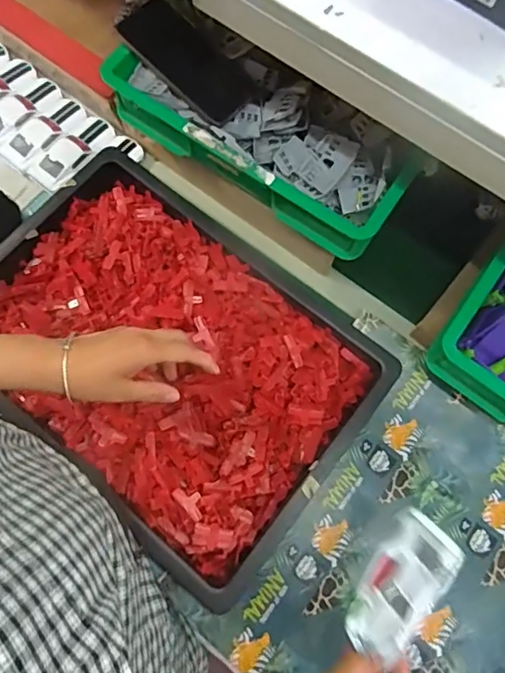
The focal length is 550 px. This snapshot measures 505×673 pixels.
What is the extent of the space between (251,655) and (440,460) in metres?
0.30

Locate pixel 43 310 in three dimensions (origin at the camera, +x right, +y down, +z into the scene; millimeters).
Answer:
(-252, -32, 668)

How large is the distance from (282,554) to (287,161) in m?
0.44

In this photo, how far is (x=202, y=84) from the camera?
2.110 feet

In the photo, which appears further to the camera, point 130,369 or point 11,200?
point 11,200

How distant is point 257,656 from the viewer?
0.62 m

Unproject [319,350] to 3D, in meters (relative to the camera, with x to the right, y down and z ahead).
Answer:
(0.078, 0.016, 0.635)

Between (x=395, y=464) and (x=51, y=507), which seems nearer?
(x=51, y=507)

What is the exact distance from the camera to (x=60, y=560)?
1.019ft

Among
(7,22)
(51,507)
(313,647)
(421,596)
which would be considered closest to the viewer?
(51,507)

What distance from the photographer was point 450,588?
0.65 metres

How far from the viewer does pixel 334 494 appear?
0.66m

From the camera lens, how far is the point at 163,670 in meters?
0.48

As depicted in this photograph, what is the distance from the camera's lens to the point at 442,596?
2.106ft

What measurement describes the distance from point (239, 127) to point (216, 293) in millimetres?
197

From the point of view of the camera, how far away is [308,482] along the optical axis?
22.88 inches

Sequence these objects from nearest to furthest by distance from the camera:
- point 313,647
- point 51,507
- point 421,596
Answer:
1. point 51,507
2. point 421,596
3. point 313,647

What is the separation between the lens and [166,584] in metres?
0.63

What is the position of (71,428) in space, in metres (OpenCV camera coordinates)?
(-0.192, 0.097, 0.601)

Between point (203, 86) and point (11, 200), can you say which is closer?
point (203, 86)

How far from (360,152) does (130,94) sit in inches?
10.77

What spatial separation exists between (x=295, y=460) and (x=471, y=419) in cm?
23.4

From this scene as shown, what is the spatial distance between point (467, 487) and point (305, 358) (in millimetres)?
251
